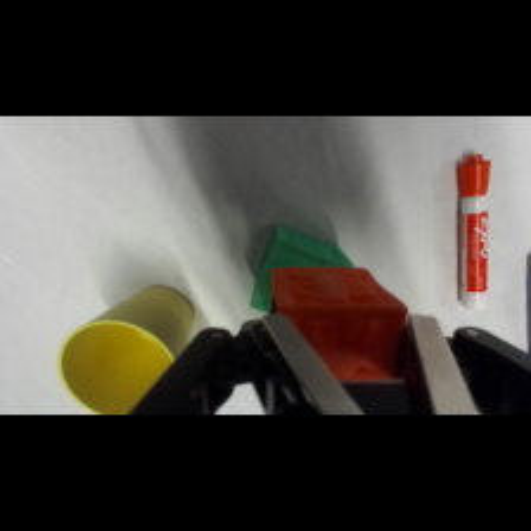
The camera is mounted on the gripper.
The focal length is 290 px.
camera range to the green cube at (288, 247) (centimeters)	19.3
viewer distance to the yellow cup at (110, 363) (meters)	0.228
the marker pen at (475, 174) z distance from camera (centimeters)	21.1
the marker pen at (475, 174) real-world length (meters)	0.120
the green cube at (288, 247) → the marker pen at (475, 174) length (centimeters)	15.1
